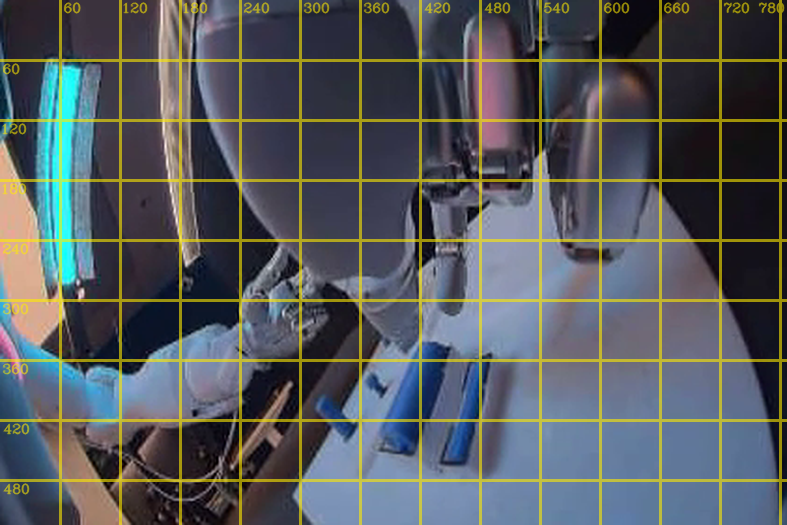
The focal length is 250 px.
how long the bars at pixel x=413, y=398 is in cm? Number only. 6.5
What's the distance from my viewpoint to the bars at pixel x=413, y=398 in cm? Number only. 14.1
